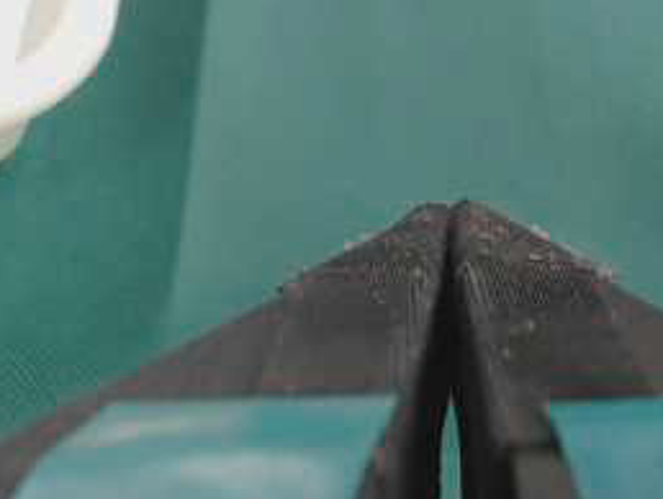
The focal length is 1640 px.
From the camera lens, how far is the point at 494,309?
0.095 m

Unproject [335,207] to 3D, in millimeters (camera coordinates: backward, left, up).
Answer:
(-341, -1, 9)

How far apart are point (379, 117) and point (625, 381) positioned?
0.916 feet

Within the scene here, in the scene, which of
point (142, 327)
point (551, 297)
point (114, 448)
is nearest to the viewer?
point (114, 448)

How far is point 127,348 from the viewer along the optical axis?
1.042 ft

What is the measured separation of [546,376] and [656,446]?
1.2cm

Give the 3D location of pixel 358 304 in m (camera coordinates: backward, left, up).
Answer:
(-0.097, -0.002, -0.003)

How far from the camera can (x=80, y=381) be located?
312mm

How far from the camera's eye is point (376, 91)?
364 millimetres

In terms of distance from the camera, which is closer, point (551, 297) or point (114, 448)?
point (114, 448)

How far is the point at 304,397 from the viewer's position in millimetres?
82

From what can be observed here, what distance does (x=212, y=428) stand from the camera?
0.074 meters

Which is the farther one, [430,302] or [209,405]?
[430,302]

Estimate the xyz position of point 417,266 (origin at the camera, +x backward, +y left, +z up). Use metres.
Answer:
(-0.106, -0.006, -0.001)

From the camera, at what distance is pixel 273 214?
339mm

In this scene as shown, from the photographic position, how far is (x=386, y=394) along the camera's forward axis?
0.081 metres

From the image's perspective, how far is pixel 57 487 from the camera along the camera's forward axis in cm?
7.0

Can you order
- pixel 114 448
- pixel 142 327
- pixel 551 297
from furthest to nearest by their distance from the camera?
pixel 142 327 → pixel 551 297 → pixel 114 448

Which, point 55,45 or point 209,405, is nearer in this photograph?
point 209,405

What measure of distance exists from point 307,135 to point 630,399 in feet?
0.914

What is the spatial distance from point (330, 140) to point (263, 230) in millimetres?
30

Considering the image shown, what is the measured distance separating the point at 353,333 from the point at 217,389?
0.45 inches
